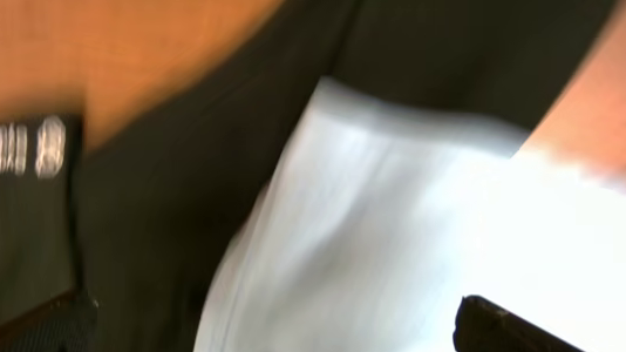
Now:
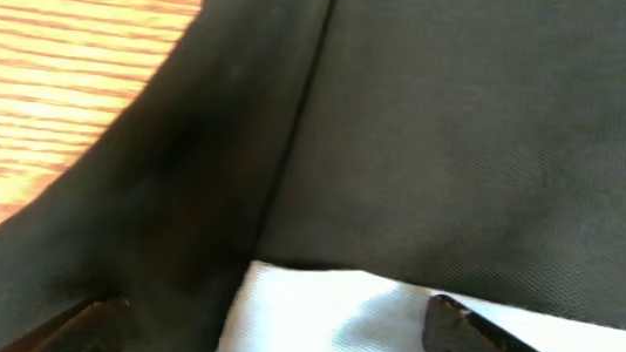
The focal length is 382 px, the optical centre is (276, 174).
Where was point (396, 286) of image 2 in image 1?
[385, 141]
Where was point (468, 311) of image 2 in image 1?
on the gripper
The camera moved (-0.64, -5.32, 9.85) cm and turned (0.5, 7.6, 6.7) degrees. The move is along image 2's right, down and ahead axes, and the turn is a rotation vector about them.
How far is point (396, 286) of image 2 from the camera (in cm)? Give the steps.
In image 1: (385, 141)
Lens distortion: small
Corrected for the turn = (385, 141) rotated by (-0.5, -7.6, -6.7) degrees = (328, 136)
Shift in y = 136 - 286 = -150 px
Pixels from centre = 136 - 174 = -38 px
Depth = (focal length * move down - pixels from centre * move ahead) / shift = (382 * (-5.32) - (-38) * 9.85) / (-150) = (-2032.24 - (-374.3)) / (-150) = -1657.94 / (-150) = 11.1 cm
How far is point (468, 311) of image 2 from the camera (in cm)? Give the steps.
In image 1: it moves with the camera, so can't triangulate
Estimated depth ≈ 8.1 cm
